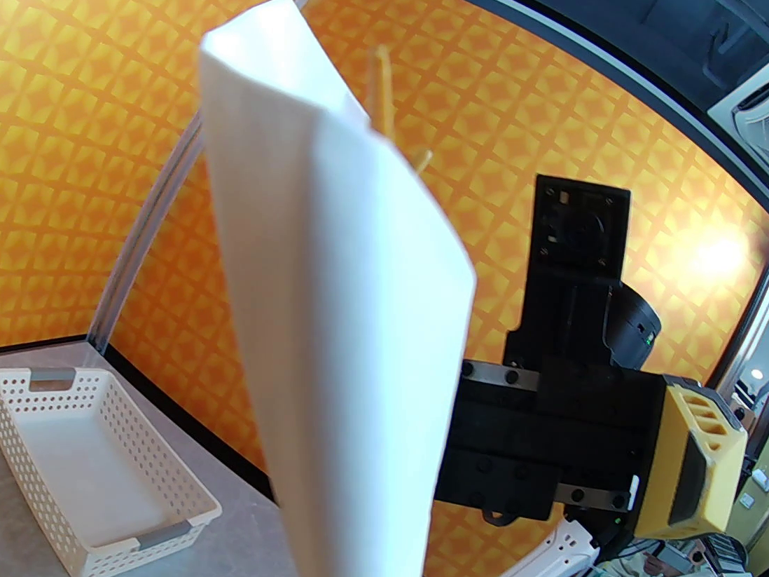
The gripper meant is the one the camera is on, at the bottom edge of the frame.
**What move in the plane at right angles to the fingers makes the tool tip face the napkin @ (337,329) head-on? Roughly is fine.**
Roughly 0 centimetres right and 7 centimetres up.

